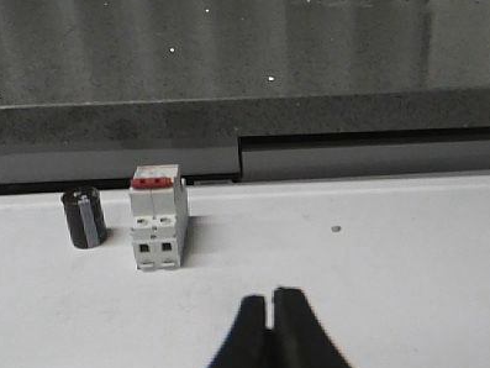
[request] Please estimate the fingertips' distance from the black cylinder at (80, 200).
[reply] 40.9 centimetres, roughly.
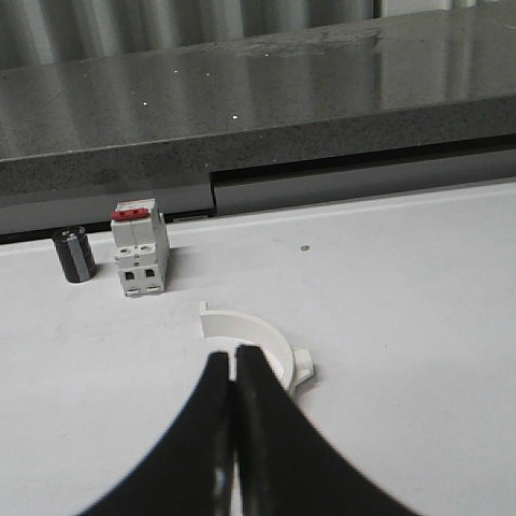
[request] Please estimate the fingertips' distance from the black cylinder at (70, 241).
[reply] 38.6 centimetres, roughly.
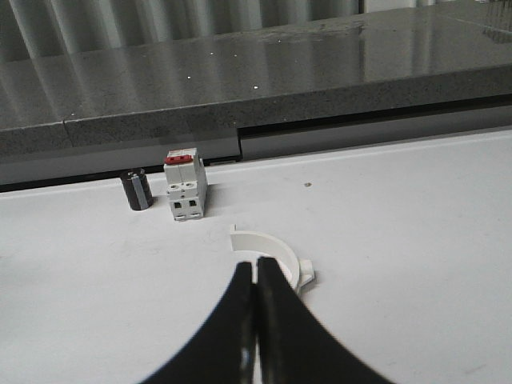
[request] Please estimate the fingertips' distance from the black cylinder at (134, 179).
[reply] 38.7 centimetres, roughly.
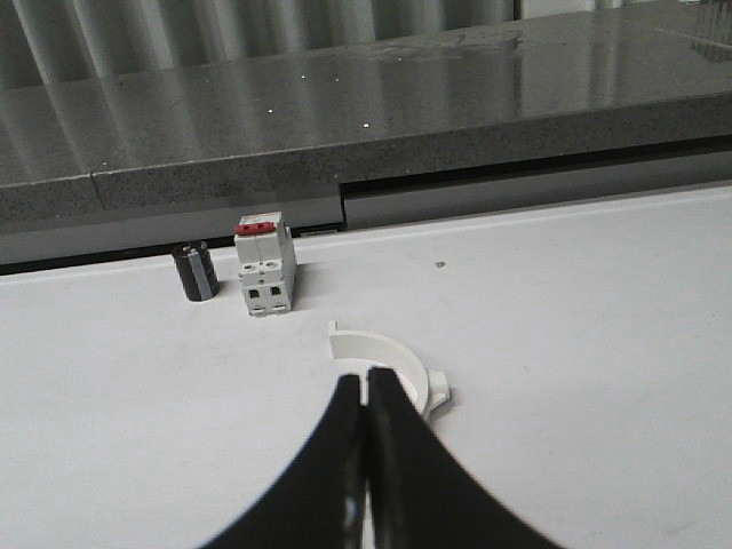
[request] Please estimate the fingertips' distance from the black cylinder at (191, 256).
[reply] 38.8 centimetres, roughly.
